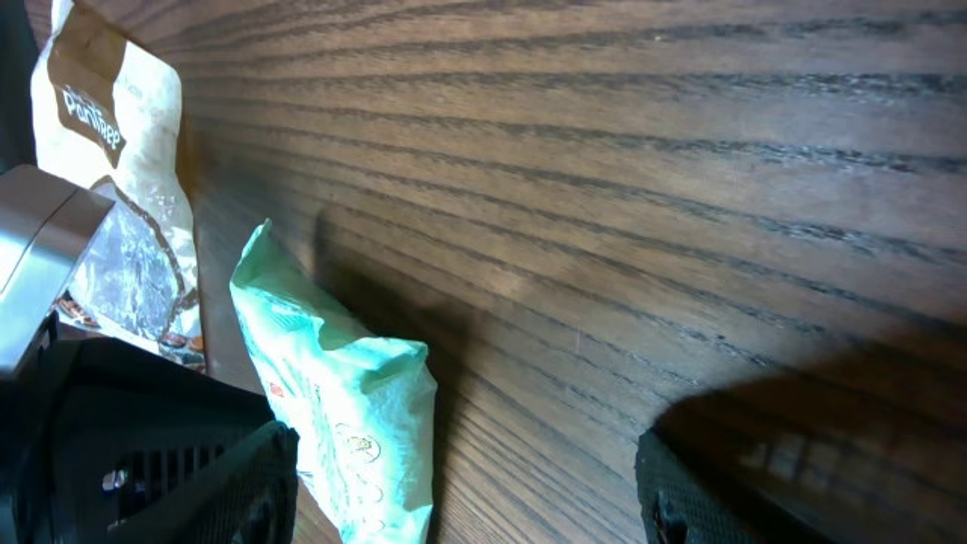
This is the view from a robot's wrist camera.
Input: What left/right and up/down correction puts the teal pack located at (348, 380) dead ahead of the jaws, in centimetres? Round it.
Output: 3 cm left / 0 cm up
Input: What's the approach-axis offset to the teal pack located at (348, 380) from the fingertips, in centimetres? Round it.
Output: 2 cm
